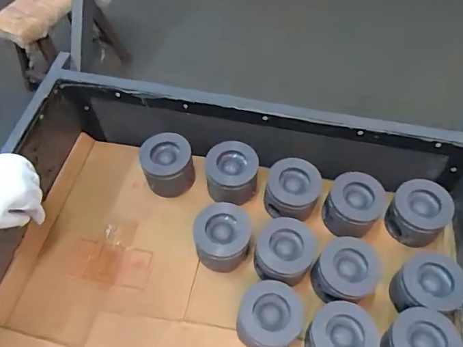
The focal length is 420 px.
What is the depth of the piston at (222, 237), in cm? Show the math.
Edge pixels: (222, 202), (222, 272)
Physical size ≈ 11.3 cm
Apparent size = 272 - 202 = 70 px
Distance from the camera = focal length * physical size / apparent size = 420 * 11.3 / 70 = 67.8 cm
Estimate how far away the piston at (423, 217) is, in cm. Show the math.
Edge pixels: (439, 184), (397, 240)
Physical size ≈ 11.6 cm
Apparent size = sqrt((439 - 397)^2 + (240 - 184)^2) = 70 px
Distance from the camera = focal length * physical size / apparent size = 420 * 11.6 / 70 = 69.6 cm
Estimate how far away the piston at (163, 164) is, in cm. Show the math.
Edge pixels: (166, 132), (166, 197)
Physical size ≈ 11.6 cm
Apparent size = 197 - 132 = 65 px
Distance from the camera = focal length * physical size / apparent size = 420 * 11.6 / 65 = 75.0 cm
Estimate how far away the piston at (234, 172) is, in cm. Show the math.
Edge pixels: (236, 140), (236, 204)
Physical size ≈ 11.0 cm
Apparent size = 204 - 140 = 64 px
Distance from the camera = focal length * physical size / apparent size = 420 * 11.0 / 64 = 72.2 cm
